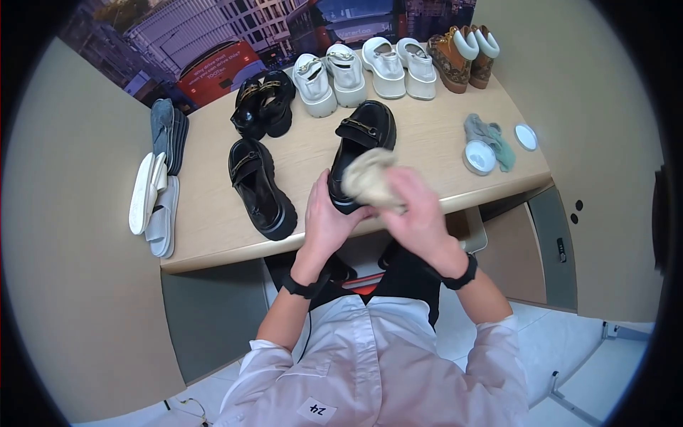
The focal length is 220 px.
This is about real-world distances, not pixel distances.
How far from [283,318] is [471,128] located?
0.592 meters

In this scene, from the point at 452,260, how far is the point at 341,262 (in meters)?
0.804

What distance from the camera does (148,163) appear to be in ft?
1.472

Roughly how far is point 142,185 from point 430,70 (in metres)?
0.809

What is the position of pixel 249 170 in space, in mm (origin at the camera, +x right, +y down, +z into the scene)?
(-176, -97, 411)

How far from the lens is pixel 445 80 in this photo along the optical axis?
1.554 feet

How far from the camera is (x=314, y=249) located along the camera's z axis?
14.65 inches

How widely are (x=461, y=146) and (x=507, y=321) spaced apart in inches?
15.71

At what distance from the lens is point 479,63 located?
39.0cm

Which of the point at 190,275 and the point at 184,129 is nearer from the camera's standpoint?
the point at 190,275

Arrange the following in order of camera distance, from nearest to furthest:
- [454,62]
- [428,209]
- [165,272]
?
1. [428,209]
2. [454,62]
3. [165,272]

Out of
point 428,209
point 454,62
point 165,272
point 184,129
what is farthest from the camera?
point 184,129

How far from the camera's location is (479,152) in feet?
1.390

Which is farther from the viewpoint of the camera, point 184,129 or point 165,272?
point 184,129

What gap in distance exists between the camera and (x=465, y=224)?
3.394 ft

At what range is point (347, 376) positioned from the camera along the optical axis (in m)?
0.245

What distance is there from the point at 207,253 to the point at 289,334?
30.4 cm

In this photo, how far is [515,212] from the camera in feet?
2.286

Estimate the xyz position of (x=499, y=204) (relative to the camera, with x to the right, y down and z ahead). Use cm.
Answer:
(68.1, -6.2, 73.2)

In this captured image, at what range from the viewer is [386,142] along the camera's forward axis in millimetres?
423

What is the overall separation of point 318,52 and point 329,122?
0.950ft

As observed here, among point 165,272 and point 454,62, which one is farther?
point 165,272

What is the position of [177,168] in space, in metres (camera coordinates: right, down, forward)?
(-0.513, -0.165, 0.556)
